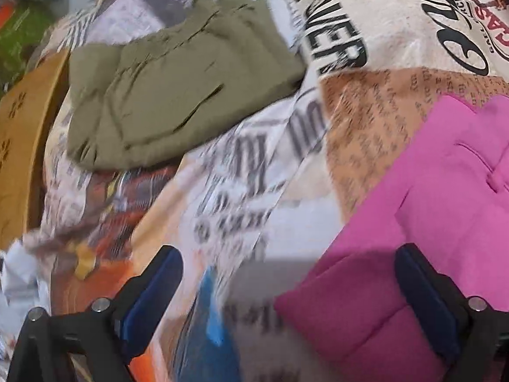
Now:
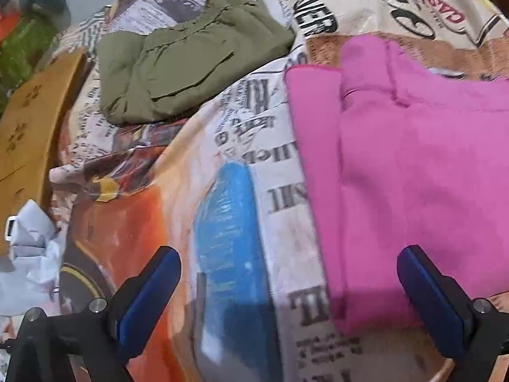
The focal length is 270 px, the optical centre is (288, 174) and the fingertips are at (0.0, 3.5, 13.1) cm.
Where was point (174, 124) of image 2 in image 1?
[156, 174]
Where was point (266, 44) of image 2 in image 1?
[265, 75]
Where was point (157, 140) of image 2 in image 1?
[136, 196]
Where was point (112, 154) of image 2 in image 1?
[82, 221]
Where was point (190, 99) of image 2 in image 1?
[169, 149]
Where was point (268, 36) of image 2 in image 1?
[269, 62]
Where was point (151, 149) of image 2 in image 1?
[127, 215]
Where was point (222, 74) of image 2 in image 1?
[208, 116]
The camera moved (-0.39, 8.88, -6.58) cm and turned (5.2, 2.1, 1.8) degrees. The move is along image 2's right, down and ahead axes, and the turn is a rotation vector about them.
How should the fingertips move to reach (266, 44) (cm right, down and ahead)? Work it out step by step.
Match in image 1: (265, 75)
Lens distortion: too large to triangulate
Estimated depth ≈ 28.0 cm
Right of the camera ≈ -2.6 cm
Down from the camera ≈ -14.7 cm
From the fingertips = (right, down, depth) - fingertips = (-2.6, -14.7, 28.0) - (0.0, 3.5, 13.1) = (-2.6, -18.2, 14.9) cm
Is that point where the fingertips would close? no
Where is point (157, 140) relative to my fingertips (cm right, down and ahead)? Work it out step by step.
Match in image 1: (136, 196)
Lens distortion: too large to triangulate
Estimated depth ≈ 28.9 cm
Right of the camera ≈ -15.4 cm
Down from the camera ≈ -4.0 cm
From the fingertips = (right, down, depth) - fingertips = (-15.4, -4.0, 28.9) - (0.0, 3.5, 13.1) = (-15.4, -7.5, 15.8) cm
Is that point where the fingertips would close? no
